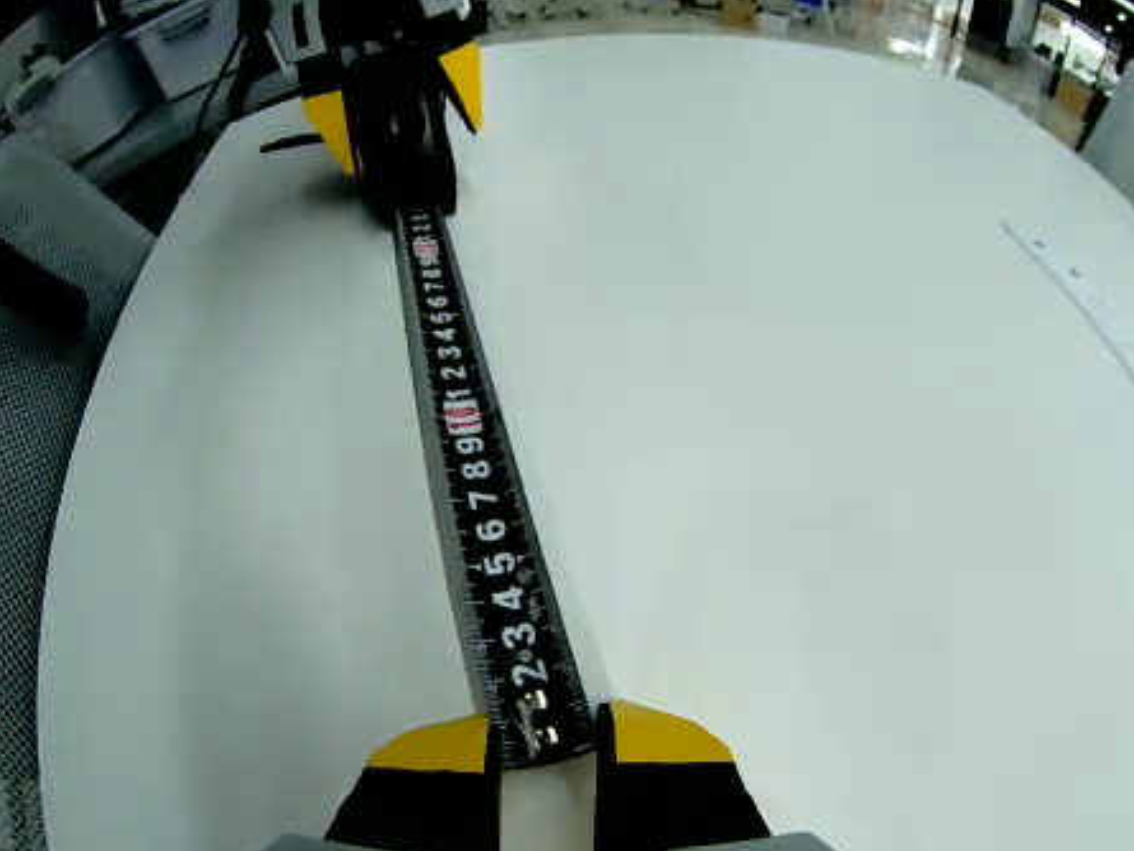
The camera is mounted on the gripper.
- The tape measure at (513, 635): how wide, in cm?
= 2.6
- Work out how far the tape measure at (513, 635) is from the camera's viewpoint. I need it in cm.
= 12.6
